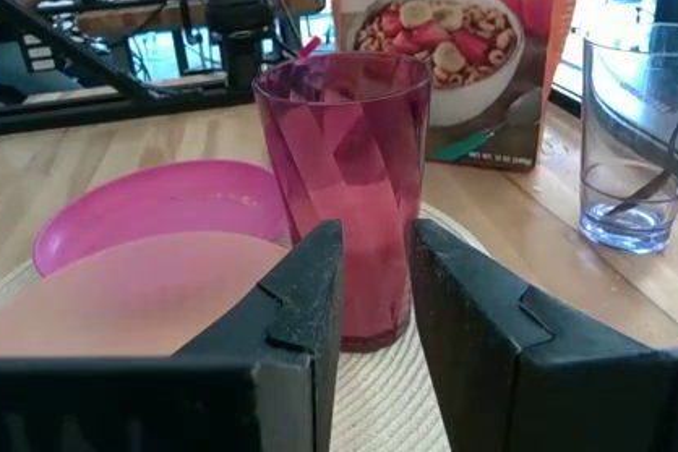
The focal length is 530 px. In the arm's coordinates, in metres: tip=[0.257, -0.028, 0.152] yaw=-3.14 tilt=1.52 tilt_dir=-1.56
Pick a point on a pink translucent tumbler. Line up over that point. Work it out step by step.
Pink translucent tumbler: at (344, 104)
Going straight down, the gripper lands: below the image
Gap right in the image: about -0.009 m
Gap up in the image: about 0.121 m
Image right, in the arm's axes = (cos(yaw), sin(yaw)) = (cos(-3.14), sin(-3.14)) = (-1.000, -0.002)
Image up, in the arm's axes = (-sin(yaw), cos(yaw)) = (0.002, -1.000)
Move = gap right * image right + gap up * image up = -0.009 * (-1.000, -0.002) + 0.121 * (0.002, -1.000) = (0.009, -0.121) m
Target = tip + move = (0.257, -0.028) + (0.009, -0.121) = (0.266, -0.149) m
Length of the move = sqrt(0.009^2 + (-0.121)^2) = 0.121 m
Lined up to begin with (within 0.02 m)? 0.121 >= 0.02, so no
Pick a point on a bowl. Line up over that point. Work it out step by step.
Bowl: at (459, 104)
Going straight down, the gripper lands: below the image
Gap right in the image: about 0.095 m
Gap up in the image: about 0.375 m
Image right, in the arm's axes = (cos(yaw), sin(yaw)) = (cos(-3.14), sin(-3.14)) = (-1.000, -0.002)
Image up, in the arm's axes = (-sin(yaw), cos(yaw)) = (0.002, -1.000)
Move = gap right * image right + gap up * image up = 0.095 * (-1.000, -0.002) + 0.375 * (0.002, -1.000) = (-0.094, -0.375) m
Target = tip + move = (0.257, -0.028) + (-0.094, -0.375) = (0.163, -0.403) m
Length of the move = sqrt((-0.094)^2 + (-0.375)^2) = 0.387 m
Lined up to begin with (within 0.02 m)? 0.387 >= 0.02, so no
